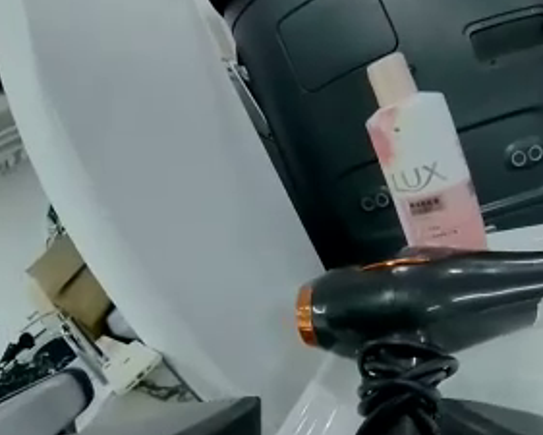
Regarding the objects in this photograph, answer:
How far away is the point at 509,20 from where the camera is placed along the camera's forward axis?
0.26 metres

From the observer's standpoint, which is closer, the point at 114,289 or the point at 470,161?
the point at 470,161

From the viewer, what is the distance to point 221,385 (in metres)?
0.37

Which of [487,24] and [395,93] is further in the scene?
[487,24]

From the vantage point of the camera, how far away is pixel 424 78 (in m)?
0.34

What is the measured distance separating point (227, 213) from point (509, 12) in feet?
1.50

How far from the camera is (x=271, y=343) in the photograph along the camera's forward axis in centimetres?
39.4

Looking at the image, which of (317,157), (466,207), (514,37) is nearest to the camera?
(466,207)

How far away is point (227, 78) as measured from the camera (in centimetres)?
43.2

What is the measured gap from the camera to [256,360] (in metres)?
0.38

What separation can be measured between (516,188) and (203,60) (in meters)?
0.48

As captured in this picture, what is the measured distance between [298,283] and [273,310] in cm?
6.3

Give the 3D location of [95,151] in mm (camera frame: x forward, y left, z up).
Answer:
(298, 184, 69)

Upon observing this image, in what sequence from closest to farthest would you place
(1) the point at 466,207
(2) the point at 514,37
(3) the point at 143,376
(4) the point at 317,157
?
(1) the point at 466,207 → (2) the point at 514,37 → (3) the point at 143,376 → (4) the point at 317,157

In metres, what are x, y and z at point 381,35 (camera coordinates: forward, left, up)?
(0.351, -0.136, 0.253)

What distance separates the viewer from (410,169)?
204 mm

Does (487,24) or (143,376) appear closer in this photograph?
(487,24)

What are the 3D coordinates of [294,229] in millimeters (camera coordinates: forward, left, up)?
(460, -36, -18)

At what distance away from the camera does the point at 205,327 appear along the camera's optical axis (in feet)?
1.14

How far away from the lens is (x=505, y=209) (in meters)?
0.34

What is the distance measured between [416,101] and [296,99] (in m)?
0.29

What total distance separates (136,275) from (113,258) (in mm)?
46

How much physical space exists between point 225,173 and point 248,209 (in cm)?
5.9
